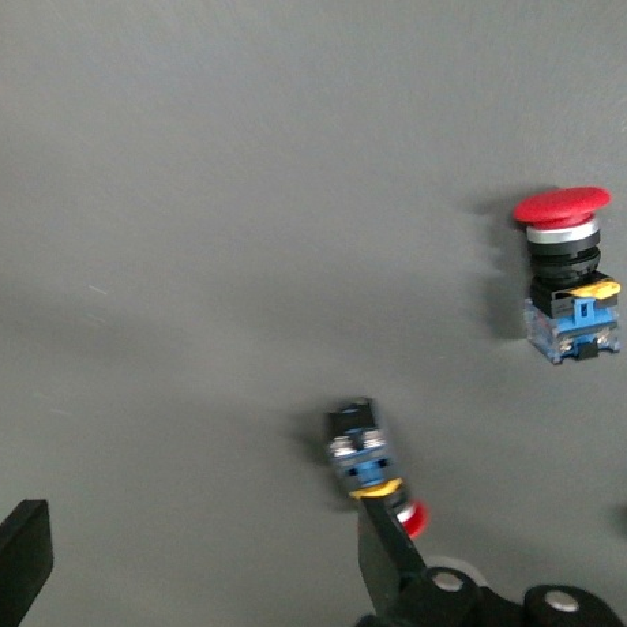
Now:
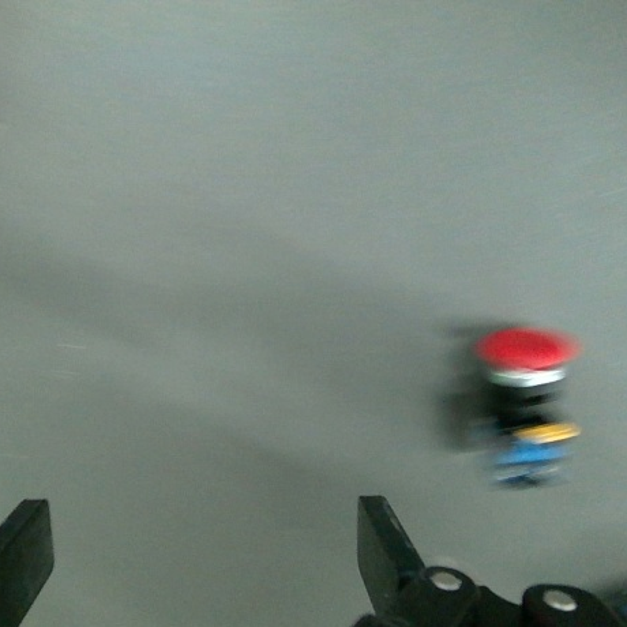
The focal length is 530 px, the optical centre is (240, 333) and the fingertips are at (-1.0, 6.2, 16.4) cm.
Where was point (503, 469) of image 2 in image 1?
[559, 339]
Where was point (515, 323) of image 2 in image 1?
[549, 183]
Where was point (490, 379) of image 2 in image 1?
[530, 247]
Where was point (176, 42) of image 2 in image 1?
out of view
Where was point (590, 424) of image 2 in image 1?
out of view
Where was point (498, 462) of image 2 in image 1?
[552, 332]
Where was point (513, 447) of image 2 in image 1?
[565, 311]
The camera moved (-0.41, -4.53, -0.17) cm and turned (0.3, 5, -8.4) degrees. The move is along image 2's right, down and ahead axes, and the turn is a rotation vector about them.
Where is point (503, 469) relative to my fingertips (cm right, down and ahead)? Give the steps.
In image 1: (559, 339)
Lens distortion: small
Without the rotation = (559, 339) rotated by (-0.3, -5, 8.4) degrees = (495, 383)
Shift in y = 383 - 469 = -86 px
Pixels from centre = 383 - 333 = 50 px
Depth = (focal length * move down - pixels from centre * move ahead) / shift = (530 * (-4.53) - 50 * (-0.17)) / (-86) = (-2400.9 - (-8.5)) / (-86) = -2392.4 / (-86) = 27.8 cm
Right of the camera: about 14.0 cm
Down from the camera: about 7.2 cm
Offset = (right, down, depth) - fingertips = (14.0, 7.2, 27.8) - (-1.0, 6.2, 16.4) = (15.0, 1.0, 11.4) cm
Between the fingers? no
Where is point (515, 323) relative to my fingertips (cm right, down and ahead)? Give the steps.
In image 1: (549, 183)
Lens distortion: small
Without the rotation = (549, 183) rotated by (-0.3, -5, 8.4) degrees = (507, 234)
Shift in y = 234 - 323 = -89 px
Pixels from centre = 234 - 333 = -99 px
Depth = (focal length * move down - pixels from centre * move ahead) / shift = (530 * (-4.53) - (-99) * (-0.17)) / (-89) = (-2400.9 - 16.83) / (-89) = -2417.73 / (-89) = 27.2 cm
Right of the camera: about 14.3 cm
Down from the camera: about -0.5 cm
Offset = (right, down, depth) - fingertips = (14.3, -0.5, 27.2) - (-1.0, 6.2, 16.4) = (15.3, -6.7, 10.8) cm
Between the fingers? no
